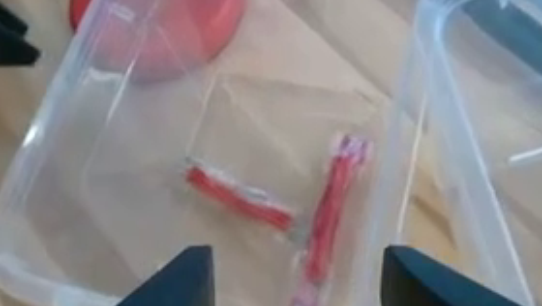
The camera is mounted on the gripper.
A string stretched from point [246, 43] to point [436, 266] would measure 43.4 cm.
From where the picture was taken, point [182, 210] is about 44.9 cm away.
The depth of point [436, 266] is 9.6 cm.
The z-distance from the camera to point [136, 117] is 49.3 cm.
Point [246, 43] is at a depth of 51.4 cm.
